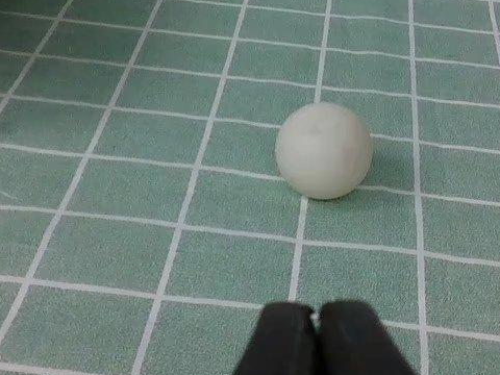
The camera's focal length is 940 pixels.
[request] Width of the lone ball at (325, 151) greater than 2 centimetres? True or false?
[reply] true
